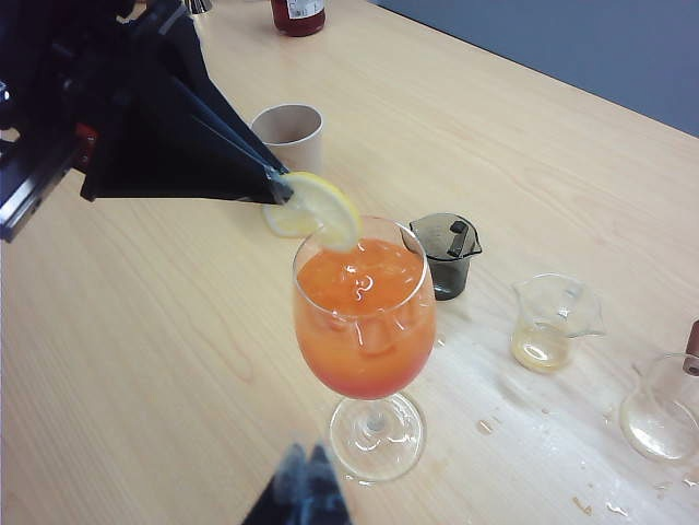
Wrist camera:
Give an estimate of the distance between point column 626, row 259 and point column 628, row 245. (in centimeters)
The distance is about 2.1 centimeters.
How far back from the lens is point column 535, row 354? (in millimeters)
419 millimeters from the camera.
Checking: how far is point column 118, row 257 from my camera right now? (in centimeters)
Around 53.0 centimeters.
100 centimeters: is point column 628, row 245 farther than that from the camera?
No
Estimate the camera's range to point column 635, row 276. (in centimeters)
It's about 46.9 centimeters away.
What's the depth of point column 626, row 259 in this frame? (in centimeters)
It's 48.2 centimeters away.
